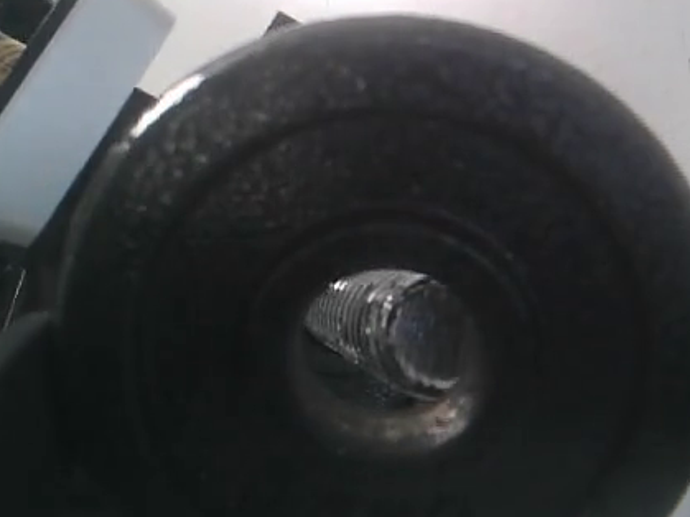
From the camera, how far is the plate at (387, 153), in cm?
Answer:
Approx. 9.2 centimeters
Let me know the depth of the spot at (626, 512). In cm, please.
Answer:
Approx. 10.0 centimeters
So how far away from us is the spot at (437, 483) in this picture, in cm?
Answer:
Approx. 9.9 centimeters
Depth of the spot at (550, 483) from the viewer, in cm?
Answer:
Approx. 9.9 centimeters
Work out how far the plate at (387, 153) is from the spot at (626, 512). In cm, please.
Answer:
Approx. 5.2 centimeters
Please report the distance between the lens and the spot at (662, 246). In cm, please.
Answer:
Approx. 9.4 centimeters
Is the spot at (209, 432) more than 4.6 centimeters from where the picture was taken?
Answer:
Yes
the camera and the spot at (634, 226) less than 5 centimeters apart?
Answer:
No
